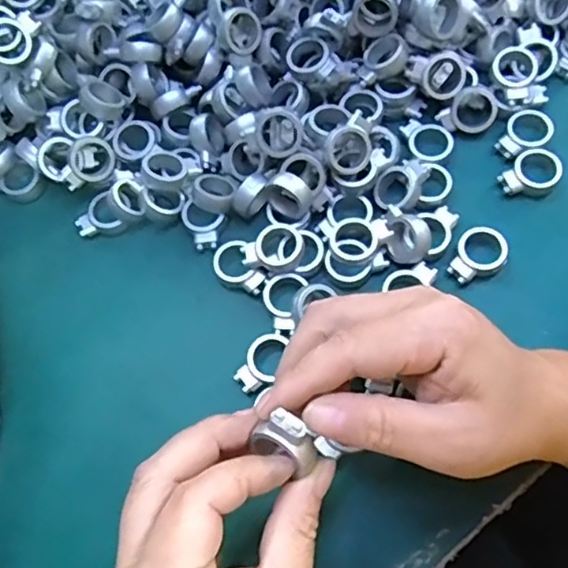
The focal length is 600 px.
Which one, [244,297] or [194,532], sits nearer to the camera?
[194,532]

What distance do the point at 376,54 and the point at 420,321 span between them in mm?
204

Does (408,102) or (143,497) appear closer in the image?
(143,497)

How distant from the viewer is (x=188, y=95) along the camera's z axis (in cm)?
37.0

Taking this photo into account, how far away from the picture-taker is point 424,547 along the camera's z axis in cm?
27.8

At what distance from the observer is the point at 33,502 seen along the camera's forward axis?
302mm

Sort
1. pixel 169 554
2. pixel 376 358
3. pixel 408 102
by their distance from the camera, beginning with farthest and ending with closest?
pixel 408 102
pixel 376 358
pixel 169 554

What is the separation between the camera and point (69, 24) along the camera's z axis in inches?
14.64

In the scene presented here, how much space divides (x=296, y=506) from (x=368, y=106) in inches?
9.36

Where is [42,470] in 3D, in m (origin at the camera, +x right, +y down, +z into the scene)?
(-0.123, 0.095, 0.306)

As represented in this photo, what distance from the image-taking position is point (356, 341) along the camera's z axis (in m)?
0.22

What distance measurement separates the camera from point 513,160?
0.35 metres

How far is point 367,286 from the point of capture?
333mm

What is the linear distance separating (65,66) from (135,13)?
0.06 m

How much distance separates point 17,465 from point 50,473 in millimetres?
19

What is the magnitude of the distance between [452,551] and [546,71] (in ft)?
0.92

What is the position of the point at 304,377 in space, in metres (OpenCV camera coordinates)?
(0.008, 0.035, 0.224)

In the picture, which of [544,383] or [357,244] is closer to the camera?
[544,383]

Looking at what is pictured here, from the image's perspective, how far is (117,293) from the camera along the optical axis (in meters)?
0.34

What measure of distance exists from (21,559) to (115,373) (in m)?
0.10

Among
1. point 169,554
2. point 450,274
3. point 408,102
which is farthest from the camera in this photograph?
point 408,102

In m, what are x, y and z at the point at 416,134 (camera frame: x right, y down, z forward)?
(0.078, -0.088, 0.354)

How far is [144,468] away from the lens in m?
0.22
